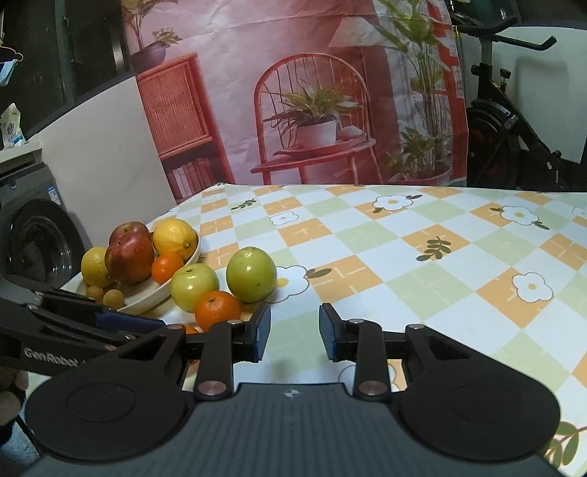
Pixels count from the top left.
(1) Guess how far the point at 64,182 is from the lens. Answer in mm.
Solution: approx. 970 millimetres
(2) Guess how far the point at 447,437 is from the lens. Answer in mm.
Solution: approx. 36 millimetres
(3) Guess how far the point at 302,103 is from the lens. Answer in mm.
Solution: approx. 832 millimetres
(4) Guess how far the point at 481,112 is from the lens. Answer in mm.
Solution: approx. 937 millimetres
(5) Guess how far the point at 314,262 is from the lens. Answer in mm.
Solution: approx. 286 millimetres
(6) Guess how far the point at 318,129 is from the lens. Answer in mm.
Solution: approx. 885 millimetres
